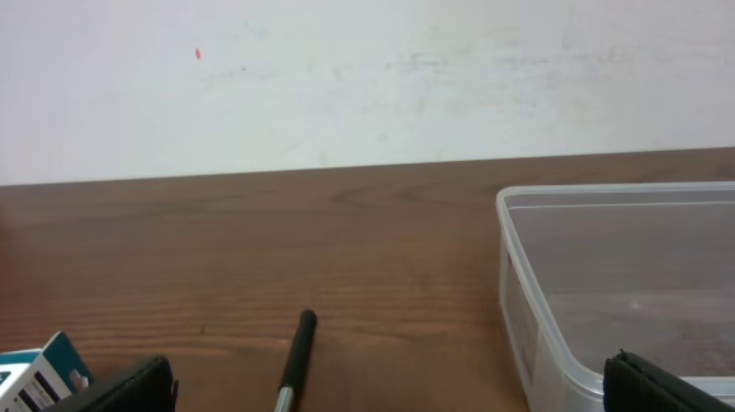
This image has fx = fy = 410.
Prompt: Quick sanity check: is the container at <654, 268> closer than 70 cm to the end effector tips? Answer yes or no.
Response: yes

Prompt: the move, not forward, that aims the claw at the box at <38, 374> (cm)?
Response: left: 19.2, down: 9.3

Prompt: How far forward, along the gripper's axis, is the box at <38, 374> from the tips of the jaws (cm)? Number only.
Response: 8.9

